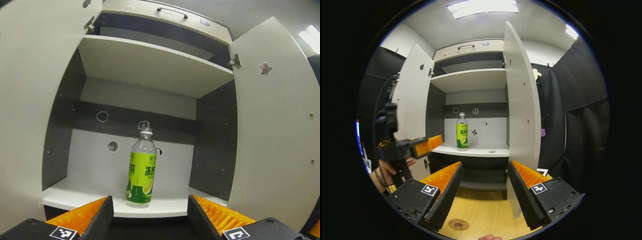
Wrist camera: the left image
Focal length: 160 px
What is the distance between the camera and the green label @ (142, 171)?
31.3 centimetres

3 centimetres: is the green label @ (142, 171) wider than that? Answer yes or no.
yes

